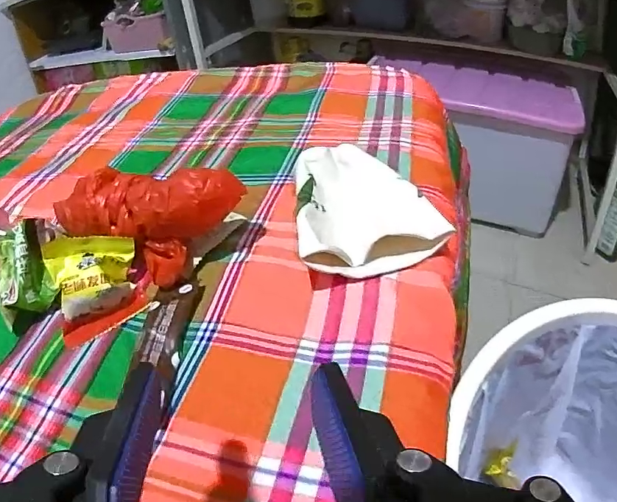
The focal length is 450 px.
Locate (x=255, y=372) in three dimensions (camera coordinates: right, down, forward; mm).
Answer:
(-23, 55, 200)

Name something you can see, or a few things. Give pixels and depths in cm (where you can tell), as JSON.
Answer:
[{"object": "yellow packet", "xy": [93, 277], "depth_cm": 21.9}, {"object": "white paper bag", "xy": [361, 211], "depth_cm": 24.3}, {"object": "grey liner", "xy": [612, 447]}, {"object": "dark wrapper strip", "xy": [166, 329], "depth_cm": 21.4}, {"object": "plaid tablecloth", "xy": [251, 410], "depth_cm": 18.5}, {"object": "crumpled red plastic bag", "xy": [155, 203], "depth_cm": 22.7}]

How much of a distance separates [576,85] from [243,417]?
1.211m

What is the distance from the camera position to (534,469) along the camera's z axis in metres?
0.354

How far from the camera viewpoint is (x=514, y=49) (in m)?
0.955

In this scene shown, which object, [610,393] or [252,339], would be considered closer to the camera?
[252,339]

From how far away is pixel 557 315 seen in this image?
266mm

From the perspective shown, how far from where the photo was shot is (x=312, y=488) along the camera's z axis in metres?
0.156

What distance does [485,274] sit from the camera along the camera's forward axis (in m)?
0.961

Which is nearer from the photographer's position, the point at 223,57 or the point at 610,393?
the point at 610,393

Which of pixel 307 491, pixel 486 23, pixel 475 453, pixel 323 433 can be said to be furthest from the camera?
pixel 486 23

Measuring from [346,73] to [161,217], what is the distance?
1.061 ft

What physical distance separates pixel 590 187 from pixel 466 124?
48.4 cm

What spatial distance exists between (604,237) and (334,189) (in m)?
0.972

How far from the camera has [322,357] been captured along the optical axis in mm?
206

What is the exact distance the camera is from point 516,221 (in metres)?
1.025

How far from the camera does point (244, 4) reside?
1171 millimetres

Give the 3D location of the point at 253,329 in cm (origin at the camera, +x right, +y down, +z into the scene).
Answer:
(-2.7, 3.9, 21.9)
